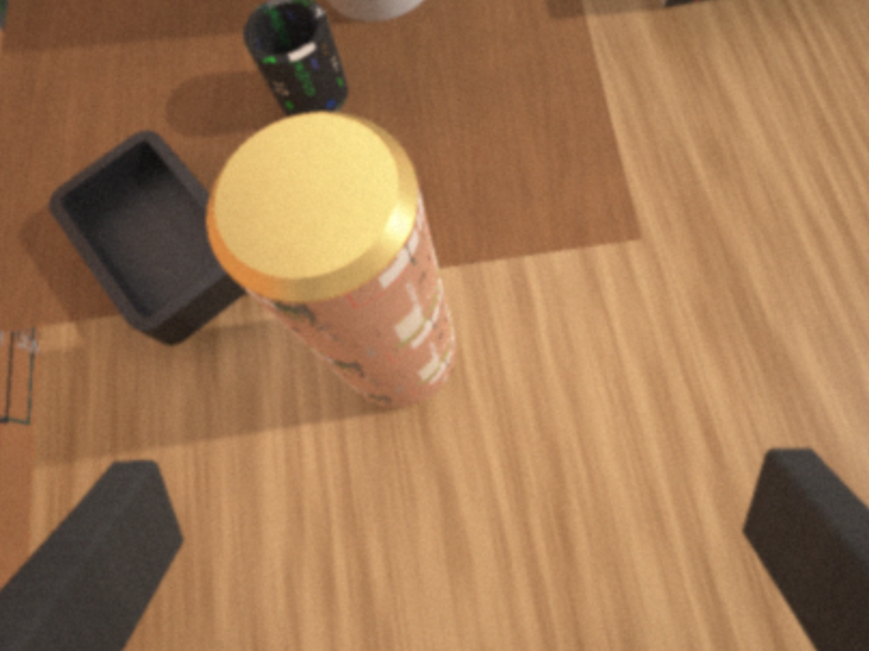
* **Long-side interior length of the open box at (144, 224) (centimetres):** 8.7
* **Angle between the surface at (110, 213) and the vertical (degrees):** 90
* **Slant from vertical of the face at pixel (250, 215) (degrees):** 90
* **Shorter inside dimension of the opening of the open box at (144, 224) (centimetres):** 5.3
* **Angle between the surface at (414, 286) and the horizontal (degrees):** 90
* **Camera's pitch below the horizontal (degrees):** 69
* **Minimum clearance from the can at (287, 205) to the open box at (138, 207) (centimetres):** 5.6
